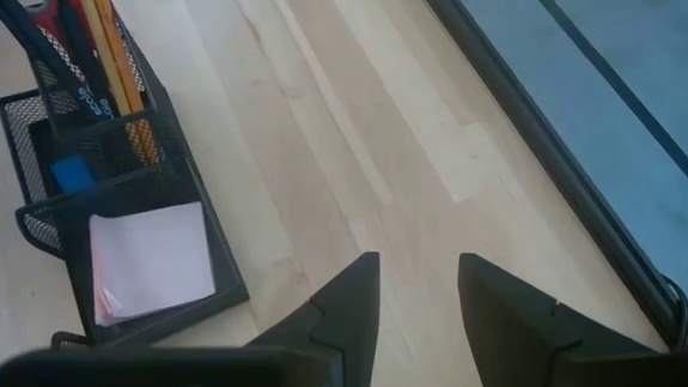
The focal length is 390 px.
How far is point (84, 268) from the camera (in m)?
0.266
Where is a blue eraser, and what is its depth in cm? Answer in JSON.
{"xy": [69, 171], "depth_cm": 27.0}
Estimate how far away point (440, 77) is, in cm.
37.7
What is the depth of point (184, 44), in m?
0.354
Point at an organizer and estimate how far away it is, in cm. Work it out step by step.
Location: (147, 179)
Endpoints: (66, 92), (164, 336)
Span in the image = sqrt((164 - 66)^2 + (336 - 92)^2) = 263 px
Real span ≈ 16.5 cm
Depth = focal length * real span / span in the image = 390 * 16.5 / 263 = 24.5 cm
